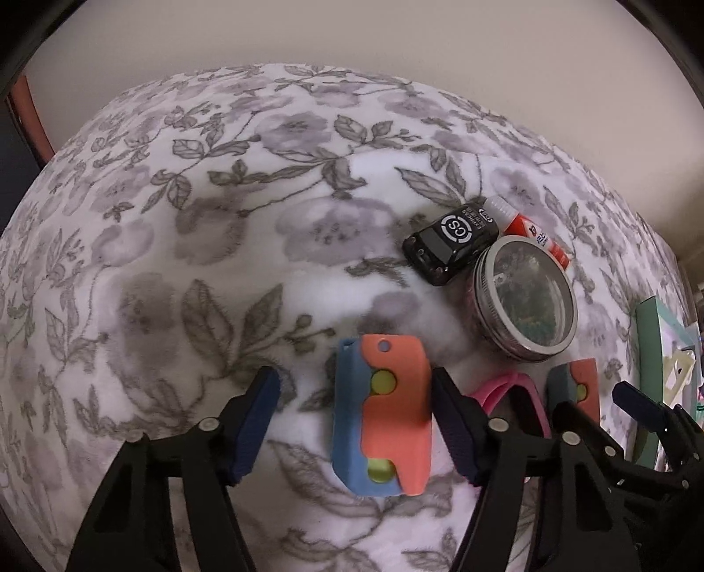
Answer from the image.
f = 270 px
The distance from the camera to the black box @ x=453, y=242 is 13 cm.
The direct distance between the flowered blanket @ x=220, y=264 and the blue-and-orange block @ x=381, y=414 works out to 11 cm.
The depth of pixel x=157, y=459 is 5 cm.
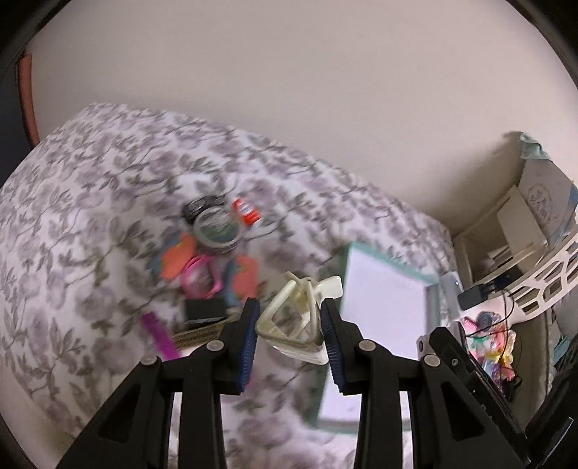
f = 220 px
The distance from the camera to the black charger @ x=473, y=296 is 34 cm.
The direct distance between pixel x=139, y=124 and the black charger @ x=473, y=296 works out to 87 cm.
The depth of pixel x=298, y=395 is 24 cm.
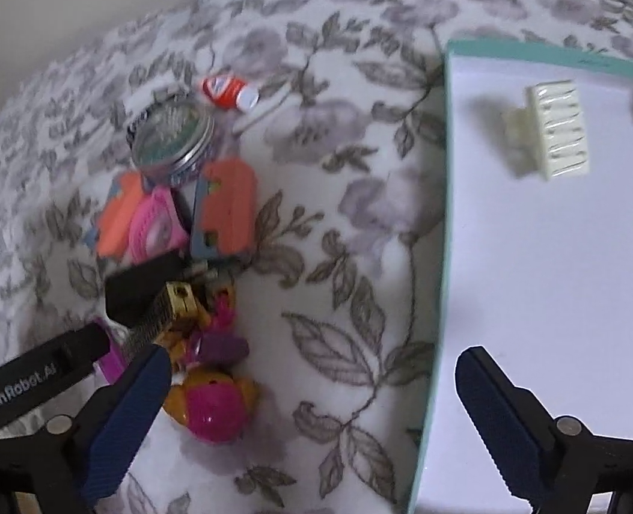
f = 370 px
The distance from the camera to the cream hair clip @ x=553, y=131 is 15 cm.
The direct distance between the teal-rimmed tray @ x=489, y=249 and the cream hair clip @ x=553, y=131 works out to 7 cm.
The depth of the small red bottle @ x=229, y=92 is 26 cm.
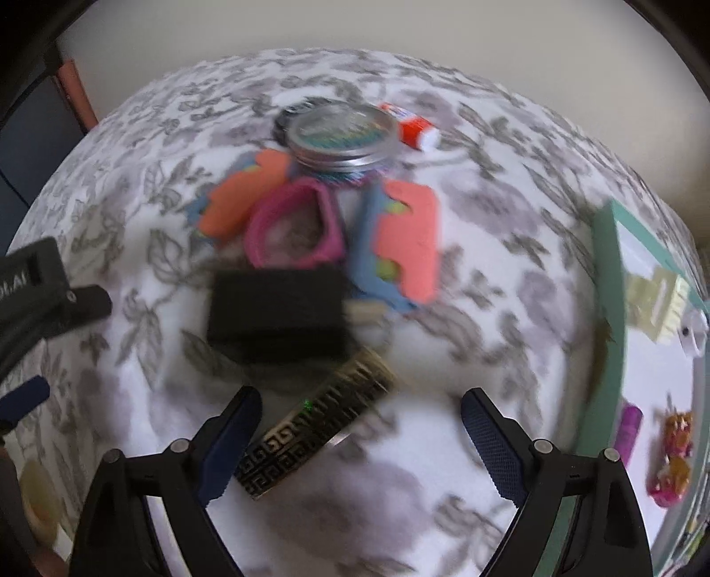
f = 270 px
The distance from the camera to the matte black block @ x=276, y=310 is 9 cm.
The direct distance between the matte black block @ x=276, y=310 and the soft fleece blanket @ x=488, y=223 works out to 14 cm.
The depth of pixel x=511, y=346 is 12 cm.
